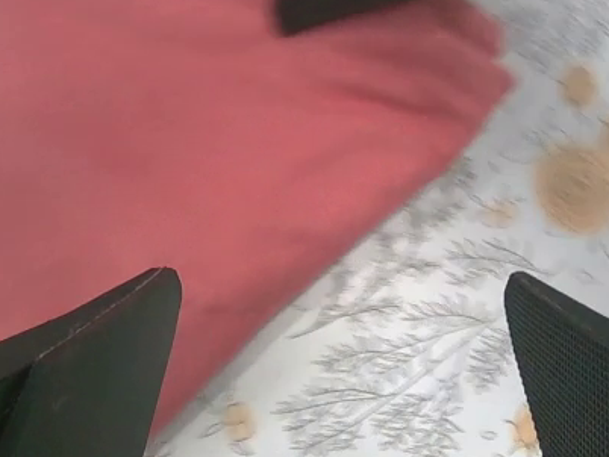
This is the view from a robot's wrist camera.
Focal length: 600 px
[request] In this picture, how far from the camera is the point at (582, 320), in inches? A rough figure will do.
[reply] It's roughly 4 in from the lens.
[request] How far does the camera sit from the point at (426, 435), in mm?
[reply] I'd estimate 267 mm.
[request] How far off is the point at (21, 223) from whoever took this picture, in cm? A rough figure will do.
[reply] The camera is 24 cm from the point at (21, 223).
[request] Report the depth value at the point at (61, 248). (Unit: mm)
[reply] Looks like 244 mm.
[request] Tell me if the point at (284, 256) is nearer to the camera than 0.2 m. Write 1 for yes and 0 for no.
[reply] 0
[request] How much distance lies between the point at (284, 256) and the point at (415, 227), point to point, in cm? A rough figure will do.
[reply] About 7 cm.
